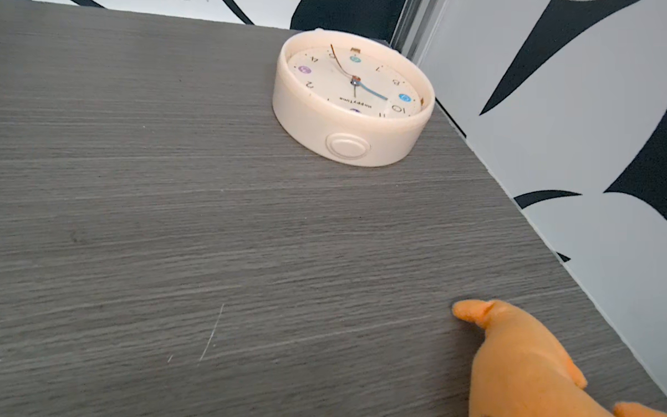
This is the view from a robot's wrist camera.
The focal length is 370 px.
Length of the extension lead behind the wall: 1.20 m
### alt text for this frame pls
A pale round clock and part of an orange object on a dark wood-grain surface beside a black and white patterned wall.

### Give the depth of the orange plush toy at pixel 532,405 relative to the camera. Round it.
0.14 meters

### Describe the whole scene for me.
A dark grey wood-grain surface fills most of the view, with a pale pinkish-cream clock near the top. Part of a soft-looking orange object comes in at the bottom right. White surfaces with bold black shapes run along the right and top edges.

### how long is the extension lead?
1.20 m

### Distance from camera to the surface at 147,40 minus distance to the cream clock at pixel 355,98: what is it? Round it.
0.06 meters

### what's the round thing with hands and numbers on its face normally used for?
Telling the time

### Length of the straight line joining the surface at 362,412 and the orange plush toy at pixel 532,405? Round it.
0.06 meters

